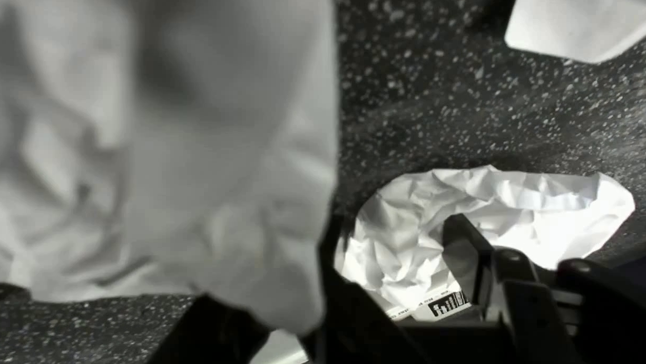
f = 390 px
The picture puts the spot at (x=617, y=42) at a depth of 0.10 m.
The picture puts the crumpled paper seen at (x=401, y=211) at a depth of 0.17 m.
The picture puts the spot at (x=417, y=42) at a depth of 0.11 m.
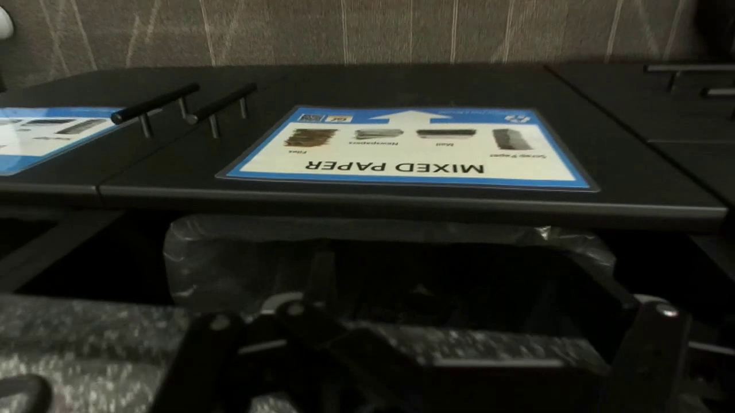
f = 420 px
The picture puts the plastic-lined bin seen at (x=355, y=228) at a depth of 0.33 m.
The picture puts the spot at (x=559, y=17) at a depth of 0.80 m.
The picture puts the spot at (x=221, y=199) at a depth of 0.33 m.
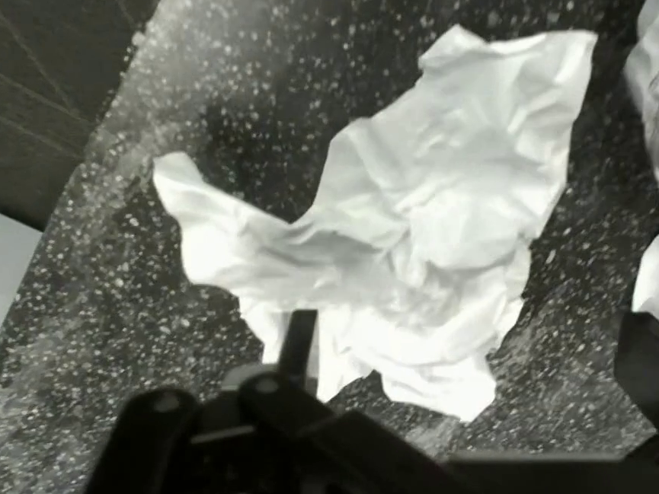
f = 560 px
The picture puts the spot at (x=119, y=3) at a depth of 0.97 m.
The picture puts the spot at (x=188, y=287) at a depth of 0.22 m.
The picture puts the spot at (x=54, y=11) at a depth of 0.98 m.
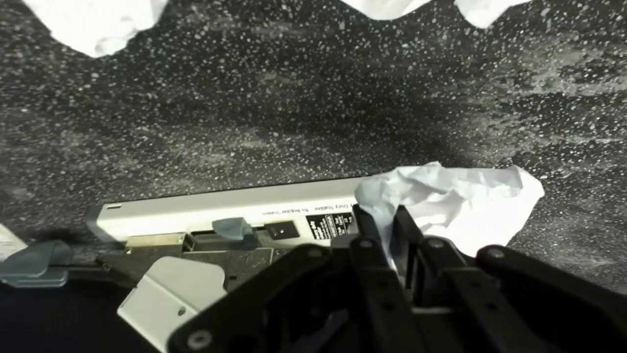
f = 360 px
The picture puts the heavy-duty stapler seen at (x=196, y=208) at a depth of 0.32 m.
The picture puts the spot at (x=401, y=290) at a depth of 0.09 m.
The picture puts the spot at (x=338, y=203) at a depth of 0.29 m.
